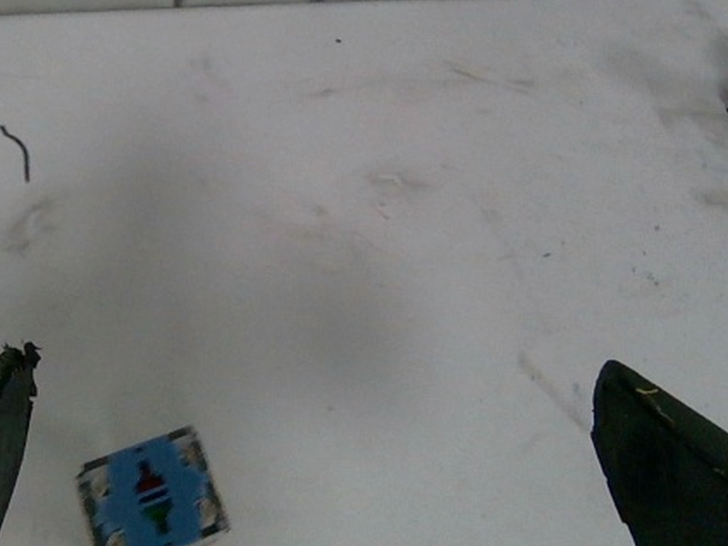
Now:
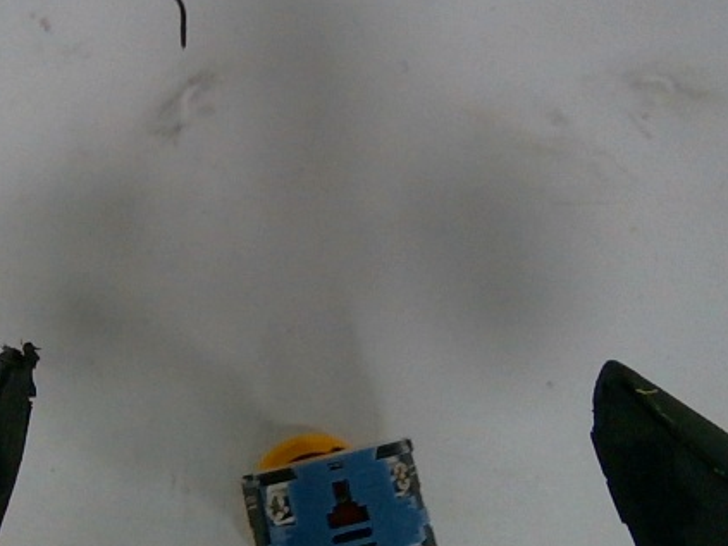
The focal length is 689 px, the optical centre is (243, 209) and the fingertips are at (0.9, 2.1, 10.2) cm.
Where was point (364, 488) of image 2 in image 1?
[160, 462]
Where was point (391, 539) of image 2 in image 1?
[181, 495]
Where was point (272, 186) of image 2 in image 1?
[105, 282]
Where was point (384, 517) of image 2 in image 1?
[175, 481]
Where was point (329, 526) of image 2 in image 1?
[136, 492]
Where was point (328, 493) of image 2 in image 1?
[134, 470]
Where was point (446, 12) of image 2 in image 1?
[232, 141]
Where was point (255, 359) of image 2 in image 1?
[99, 418]
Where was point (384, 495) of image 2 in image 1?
[175, 466]
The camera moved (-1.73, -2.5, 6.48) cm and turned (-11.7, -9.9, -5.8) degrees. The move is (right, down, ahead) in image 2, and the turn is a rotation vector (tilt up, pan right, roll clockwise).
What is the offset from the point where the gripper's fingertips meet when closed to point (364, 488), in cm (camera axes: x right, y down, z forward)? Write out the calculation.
In image 1: (160, 462)
Lens distortion: small
Without the rotation = (160, 462) rotated by (11.7, 9.9, 5.8) degrees = (264, 307)
Parallax in y = 307 - 488 = -181 px
Pixels from centre = 307 - 209 = 98 px
Depth = (focal length * move down - pixels from centre * move ahead) / parallax = (689 * (-2.5) - 98 * 6.48) / (-181) = (-1722.5 - 635.04) / (-181) = -2357.54 / (-181) = 13.0 cm
Right of the camera = (x - centre x) * depth / focal length = (364 - 243) * 13.0 / 689 = 2.3 cm
Down from the camera = (y - centre y) * depth / focal length = (488 - 209) * 13.0 / 689 = 5.3 cm
From the fingertips = (right, down, depth) - fingertips = (2.3, 5.3, 13.0) - (0.9, 2.1, 10.2) = (1.4, 3.2, 2.8) cm
Is that point where the fingertips would close? no
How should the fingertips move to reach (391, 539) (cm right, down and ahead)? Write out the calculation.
In image 1: (181, 495)
Lens distortion: small
Without the rotation = (181, 495) rotated by (11.7, 9.9, 5.8) degrees = (281, 339)
Parallax in y = 339 - 539 = -200 px
Pixels from centre = 339 - 209 = 130 px
Depth = (focal length * move down - pixels from centre * move ahead) / parallax = (689 * (-2.5) - 130 * 6.48) / (-200) = (-1722.5 - 842.4) / (-200) = -2564.9 / (-200) = 12.8 cm
Right of the camera = (x - centre x) * depth / focal length = (391 - 243) * 12.8 / 689 = 2.7 cm
Down from the camera = (y - centre y) * depth / focal length = (539 - 209) * 12.8 / 689 = 6.1 cm
From the fingertips = (right, down, depth) - fingertips = (2.7, 6.1, 12.8) - (0.9, 2.1, 10.2) = (1.8, 4.0, 2.6) cm
Is that point where the fingertips would close? no
